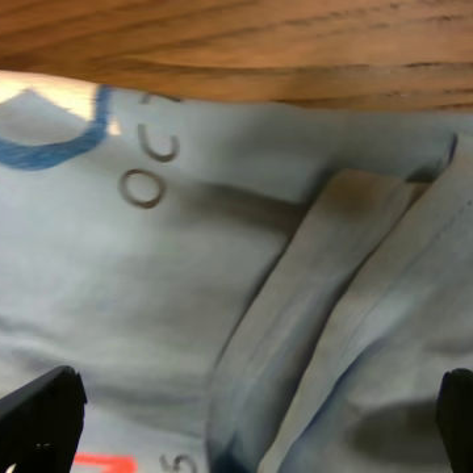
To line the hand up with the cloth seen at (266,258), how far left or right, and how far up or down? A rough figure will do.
Right: 2 millimetres / up: 7 millimetres

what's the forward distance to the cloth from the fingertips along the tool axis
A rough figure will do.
Around 51 millimetres

